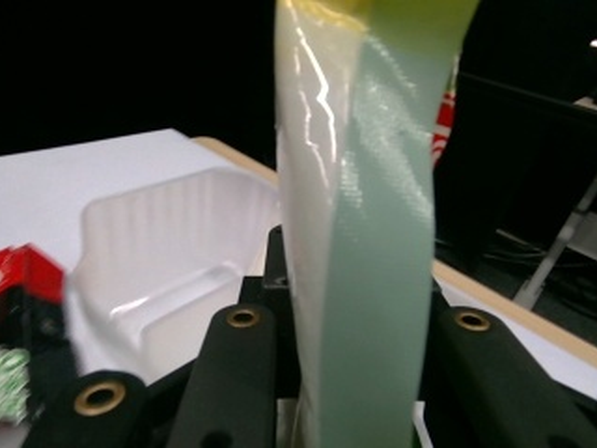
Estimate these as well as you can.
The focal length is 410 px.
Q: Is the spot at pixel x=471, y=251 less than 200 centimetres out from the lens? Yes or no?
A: Yes
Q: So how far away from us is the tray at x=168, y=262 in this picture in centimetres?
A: 31.2
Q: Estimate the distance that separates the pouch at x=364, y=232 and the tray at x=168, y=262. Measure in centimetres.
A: 27.7
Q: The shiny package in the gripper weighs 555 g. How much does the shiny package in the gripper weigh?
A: 555 g
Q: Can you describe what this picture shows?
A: A black gripper holds a shiny pale green and white package above a white table, with an empty plastic tray and some colourful items to the left.
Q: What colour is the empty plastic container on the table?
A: White
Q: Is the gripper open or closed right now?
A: The gripper appears to be closed around a shiny package.
